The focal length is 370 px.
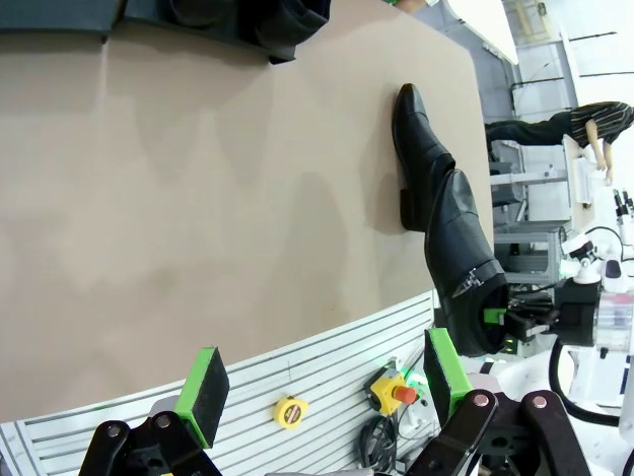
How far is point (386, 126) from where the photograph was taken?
2.041ft

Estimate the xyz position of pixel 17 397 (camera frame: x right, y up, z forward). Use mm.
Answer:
(-304, -160, 258)

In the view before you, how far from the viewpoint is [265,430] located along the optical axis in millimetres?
616

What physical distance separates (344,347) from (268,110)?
0.503 meters

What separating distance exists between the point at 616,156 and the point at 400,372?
3221mm

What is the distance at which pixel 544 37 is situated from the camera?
2853 mm

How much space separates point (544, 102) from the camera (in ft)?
10.028

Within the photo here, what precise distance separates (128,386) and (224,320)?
0.140 m

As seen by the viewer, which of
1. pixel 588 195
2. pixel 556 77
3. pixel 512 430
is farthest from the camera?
pixel 556 77

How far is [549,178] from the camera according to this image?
204.0 cm

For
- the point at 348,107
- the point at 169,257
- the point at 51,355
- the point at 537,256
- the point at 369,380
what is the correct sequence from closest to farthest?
the point at 51,355 → the point at 169,257 → the point at 348,107 → the point at 369,380 → the point at 537,256

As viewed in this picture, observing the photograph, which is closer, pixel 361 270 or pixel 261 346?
pixel 261 346

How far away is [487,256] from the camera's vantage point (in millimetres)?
475

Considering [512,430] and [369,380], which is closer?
[512,430]

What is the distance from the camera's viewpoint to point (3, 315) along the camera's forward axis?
259 mm

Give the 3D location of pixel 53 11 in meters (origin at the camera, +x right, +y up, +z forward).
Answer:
(-0.239, 0.206, 0.225)

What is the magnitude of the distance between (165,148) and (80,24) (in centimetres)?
17.0

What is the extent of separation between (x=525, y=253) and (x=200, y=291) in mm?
2957

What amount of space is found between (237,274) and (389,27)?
551mm

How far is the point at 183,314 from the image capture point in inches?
15.39

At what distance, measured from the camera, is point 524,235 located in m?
2.223

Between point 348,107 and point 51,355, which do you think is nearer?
point 51,355

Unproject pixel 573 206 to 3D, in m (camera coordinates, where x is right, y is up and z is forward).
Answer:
(1.530, 0.194, 1.827)
